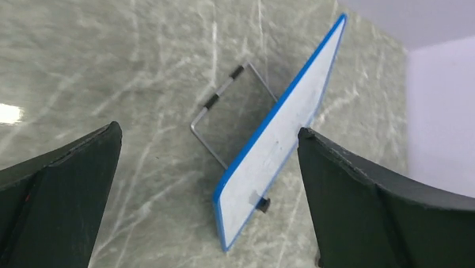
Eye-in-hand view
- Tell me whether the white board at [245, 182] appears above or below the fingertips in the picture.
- below
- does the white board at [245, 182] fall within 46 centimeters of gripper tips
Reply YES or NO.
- YES
